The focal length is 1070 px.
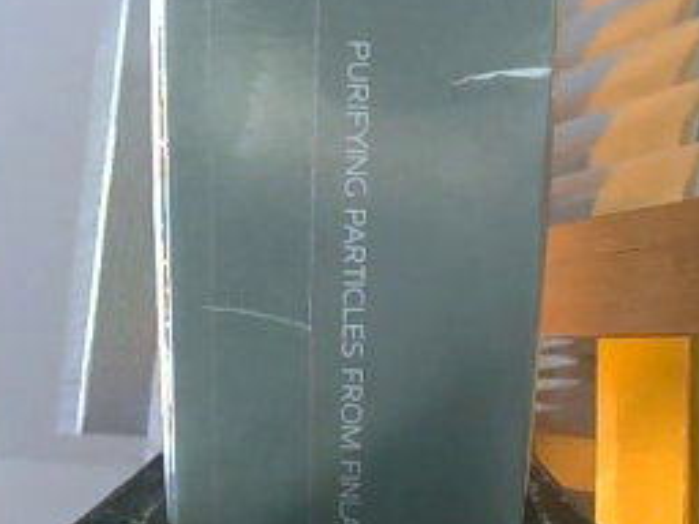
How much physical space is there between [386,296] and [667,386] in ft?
0.63

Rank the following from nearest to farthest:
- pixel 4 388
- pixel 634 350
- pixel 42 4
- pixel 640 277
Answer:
pixel 640 277, pixel 634 350, pixel 42 4, pixel 4 388

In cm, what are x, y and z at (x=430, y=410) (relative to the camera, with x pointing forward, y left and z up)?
(10.5, -0.8, -1.5)

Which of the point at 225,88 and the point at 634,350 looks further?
the point at 634,350

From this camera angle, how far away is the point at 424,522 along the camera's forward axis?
106 millimetres

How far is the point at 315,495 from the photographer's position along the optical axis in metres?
0.11

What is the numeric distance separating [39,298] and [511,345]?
583 mm

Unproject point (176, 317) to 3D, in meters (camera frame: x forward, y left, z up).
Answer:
(0.104, 0.017, -0.005)

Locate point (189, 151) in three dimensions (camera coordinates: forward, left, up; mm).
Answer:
(101, 15, 10)

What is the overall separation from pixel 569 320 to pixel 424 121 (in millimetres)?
88

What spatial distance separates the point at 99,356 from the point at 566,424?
0.17 meters

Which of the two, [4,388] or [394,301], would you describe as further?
[4,388]

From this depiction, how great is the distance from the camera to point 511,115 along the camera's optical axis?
3.93 inches

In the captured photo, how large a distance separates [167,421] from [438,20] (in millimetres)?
47

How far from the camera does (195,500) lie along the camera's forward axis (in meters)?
0.11

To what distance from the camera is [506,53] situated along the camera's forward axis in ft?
0.32

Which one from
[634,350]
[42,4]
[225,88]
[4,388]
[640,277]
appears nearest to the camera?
[225,88]

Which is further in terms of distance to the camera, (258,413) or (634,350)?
(634,350)

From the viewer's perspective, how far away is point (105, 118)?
0.37m

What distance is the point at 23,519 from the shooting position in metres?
0.70

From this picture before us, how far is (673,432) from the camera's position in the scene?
10.66 inches

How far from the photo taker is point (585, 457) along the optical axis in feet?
1.25
